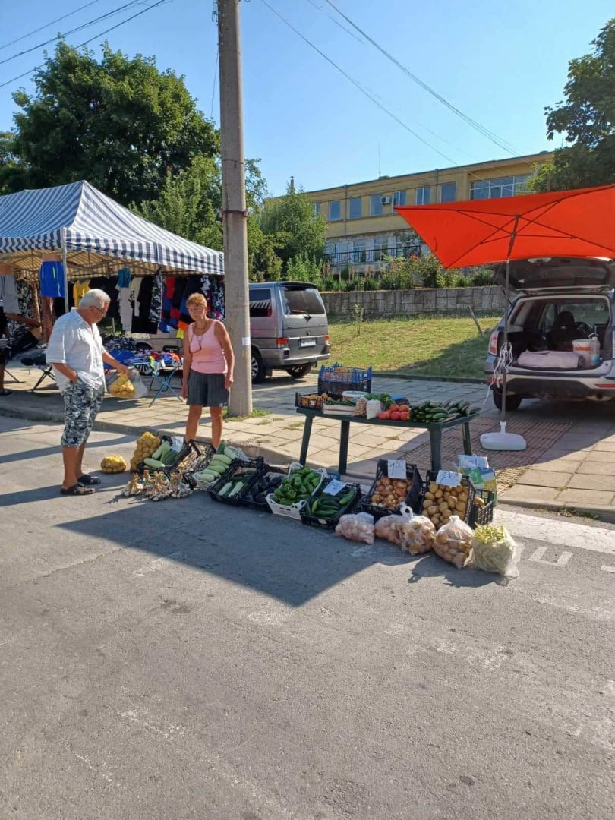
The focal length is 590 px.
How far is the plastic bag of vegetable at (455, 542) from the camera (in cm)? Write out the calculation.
Edges: (437, 530), (470, 560)
Physical size ≈ 30.8 cm
Size in the image = √((470 - 437)² + (560 - 530)²) = 45 px
Distance = focal length · physical size / size in the image = 590 · 30.8 / 45 = 403.8 cm
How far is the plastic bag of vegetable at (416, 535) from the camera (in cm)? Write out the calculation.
Edges: (417, 515), (417, 555)
Physical size ≈ 28.8 cm
Size in the image = 555 - 515 = 40 px
Distance = focal length · physical size / size in the image = 590 · 28.8 / 40 = 424.8 cm
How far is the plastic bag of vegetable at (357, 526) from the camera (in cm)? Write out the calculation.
Edges: (335, 528), (374, 528)
Physical size ≈ 30.0 cm
Size in the image = 374 - 335 = 39 px
Distance = focal length · physical size / size in the image = 590 · 30.0 / 39 = 453.8 cm
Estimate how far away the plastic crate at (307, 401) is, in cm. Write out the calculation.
Edges: (295, 400), (323, 402)
Physical size ≈ 29.0 cm
Size in the image = √((323 - 295)² + (402 - 400)²) = 28 px
Distance = focal length · physical size / size in the image = 590 · 29.0 / 28 = 611.1 cm
